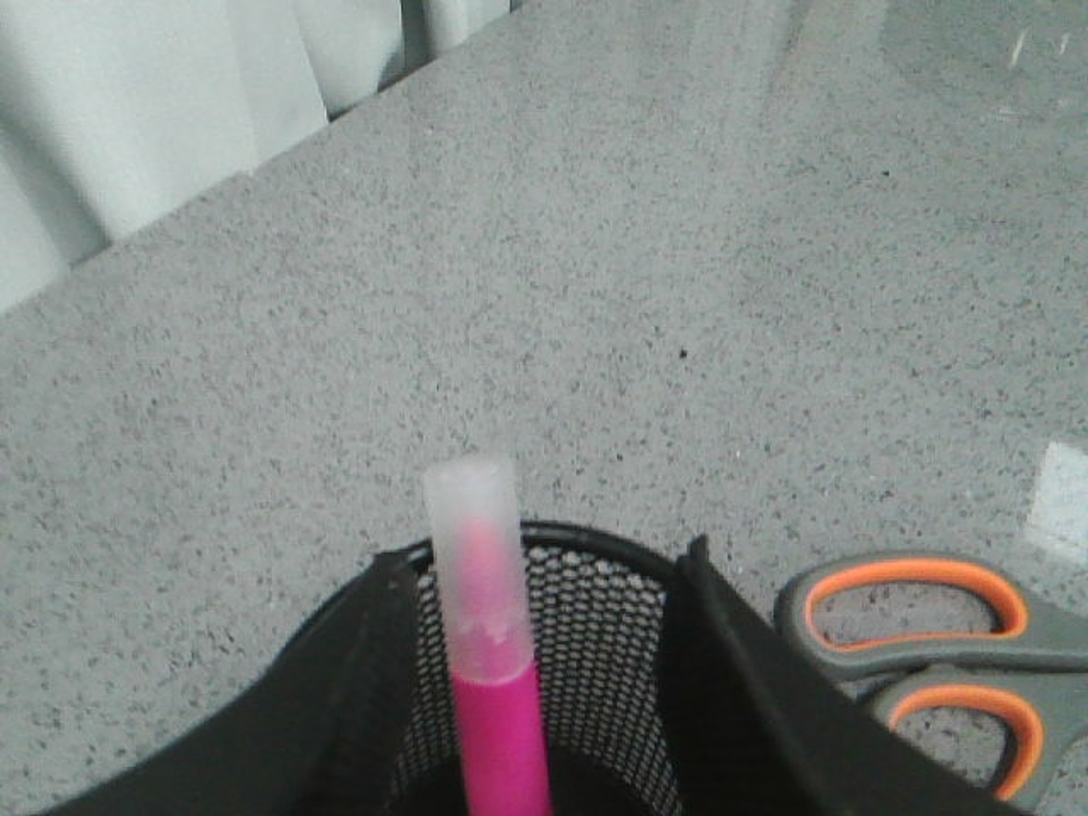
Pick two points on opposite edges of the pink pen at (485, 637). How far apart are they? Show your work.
Physical size: about 1.5 cm
Endpoints: (446, 642), (531, 632)
Apparent size = sqrt((531 - 446)^2 + (642 - 632)^2) = 86 px
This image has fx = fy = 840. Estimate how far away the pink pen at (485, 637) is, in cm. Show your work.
Depth = focal length * physical size / apparent size = 840 * 1.5 / 86 = 14.7 cm
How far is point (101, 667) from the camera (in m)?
0.232
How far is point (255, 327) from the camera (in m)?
0.327
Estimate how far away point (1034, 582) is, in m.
0.264
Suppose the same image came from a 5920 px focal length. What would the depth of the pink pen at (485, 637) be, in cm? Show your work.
Depth = focal length * physical size / apparent size = 5920 * 1.5 / 86 = 103.3 cm
